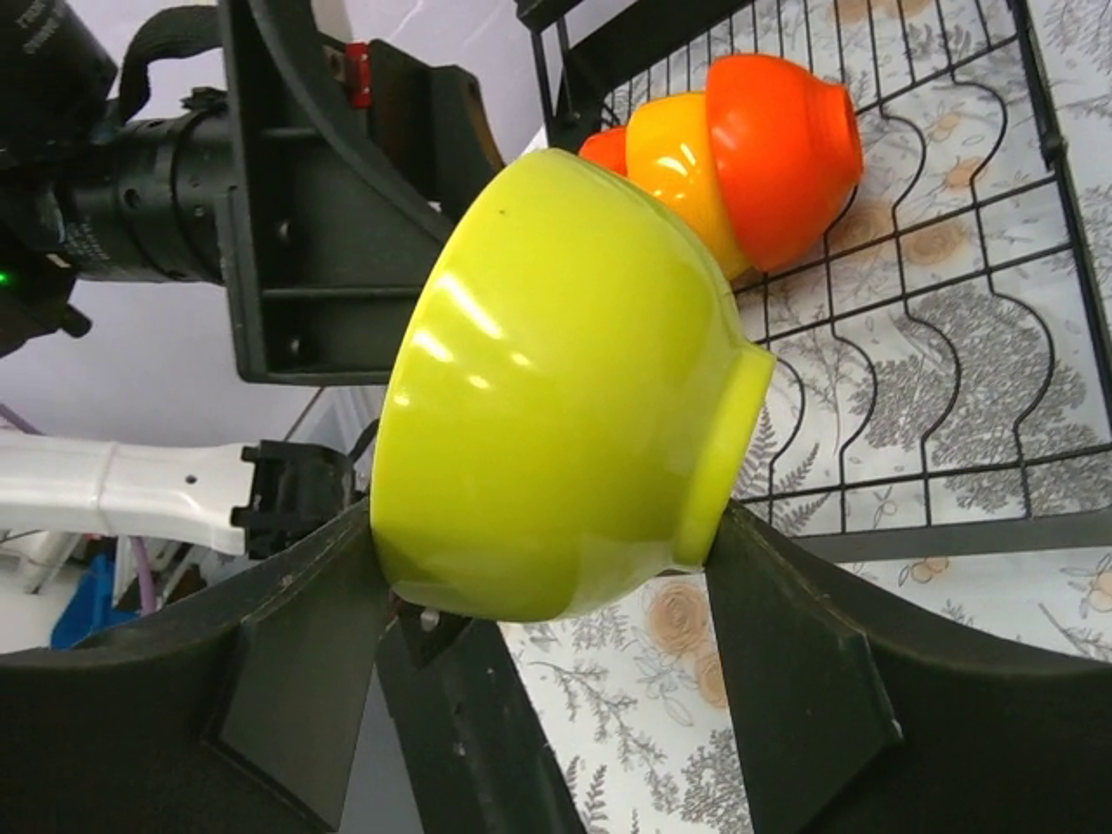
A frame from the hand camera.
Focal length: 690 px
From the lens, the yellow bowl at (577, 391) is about 0.115 m away.
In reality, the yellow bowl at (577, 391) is 0.065 m wide.
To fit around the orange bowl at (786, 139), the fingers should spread 0.071 m.
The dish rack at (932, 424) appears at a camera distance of 0.318 m.
